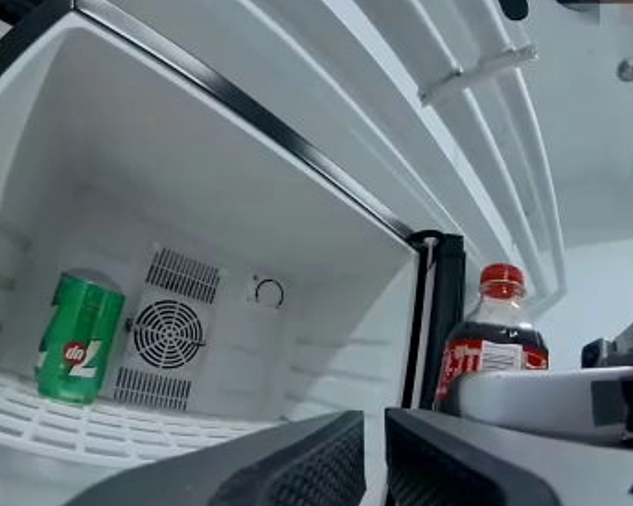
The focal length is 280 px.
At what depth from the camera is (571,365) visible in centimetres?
175.4

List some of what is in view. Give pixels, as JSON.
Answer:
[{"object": "can", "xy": [78, 339]}]

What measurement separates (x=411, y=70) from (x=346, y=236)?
0.857 m

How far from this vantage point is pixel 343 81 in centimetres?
94.4

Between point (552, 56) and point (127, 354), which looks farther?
point (552, 56)

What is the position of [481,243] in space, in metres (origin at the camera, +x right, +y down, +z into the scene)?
(1.139, -0.073, 1.715)

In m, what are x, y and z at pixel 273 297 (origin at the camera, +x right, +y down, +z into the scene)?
(-0.066, 0.066, 0.418)

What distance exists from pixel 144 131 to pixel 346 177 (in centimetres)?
17.5

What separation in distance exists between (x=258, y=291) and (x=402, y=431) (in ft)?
1.116

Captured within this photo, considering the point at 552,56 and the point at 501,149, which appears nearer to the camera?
the point at 501,149

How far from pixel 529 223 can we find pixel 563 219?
157.9cm

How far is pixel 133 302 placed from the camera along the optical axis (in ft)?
0.965

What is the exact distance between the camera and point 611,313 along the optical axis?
164.0 cm

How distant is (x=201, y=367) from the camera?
33.2cm

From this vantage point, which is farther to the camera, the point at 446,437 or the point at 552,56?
the point at 552,56

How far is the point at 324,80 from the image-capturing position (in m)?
0.890

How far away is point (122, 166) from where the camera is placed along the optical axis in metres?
0.244

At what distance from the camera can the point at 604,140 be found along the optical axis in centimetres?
167.8
